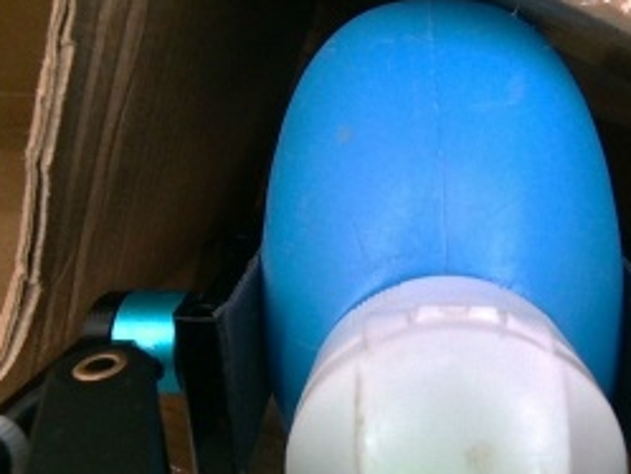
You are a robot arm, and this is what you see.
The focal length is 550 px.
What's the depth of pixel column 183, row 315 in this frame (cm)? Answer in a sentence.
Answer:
From where the picture was taken, pixel column 183, row 315 is about 8 cm away.
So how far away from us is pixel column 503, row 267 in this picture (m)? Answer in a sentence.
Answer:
Pixel column 503, row 267 lies at roughly 0.07 m from the camera.
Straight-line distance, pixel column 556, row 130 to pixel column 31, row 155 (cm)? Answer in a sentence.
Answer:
The actual distance between pixel column 556, row 130 and pixel column 31, row 155 is close to 7 cm.
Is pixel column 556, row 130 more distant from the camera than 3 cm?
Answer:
Yes
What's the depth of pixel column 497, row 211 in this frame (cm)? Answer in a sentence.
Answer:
Pixel column 497, row 211 has a depth from the camera of 7 cm.
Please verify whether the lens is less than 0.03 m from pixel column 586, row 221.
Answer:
No
